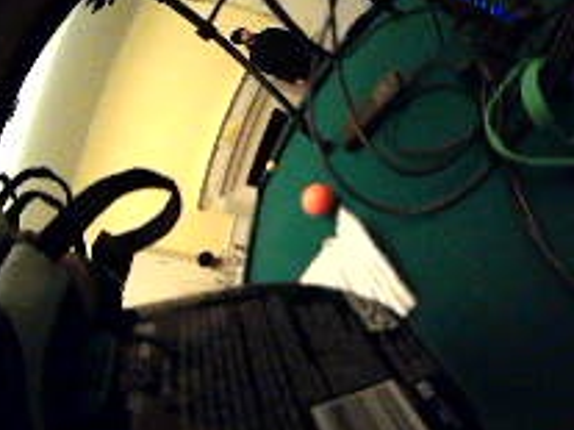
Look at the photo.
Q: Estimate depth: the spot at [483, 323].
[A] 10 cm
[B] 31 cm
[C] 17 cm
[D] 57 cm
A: [A] 10 cm
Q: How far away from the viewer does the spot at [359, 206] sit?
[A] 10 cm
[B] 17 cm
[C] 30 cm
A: [C] 30 cm
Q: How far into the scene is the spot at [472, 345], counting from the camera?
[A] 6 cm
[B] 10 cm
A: [B] 10 cm
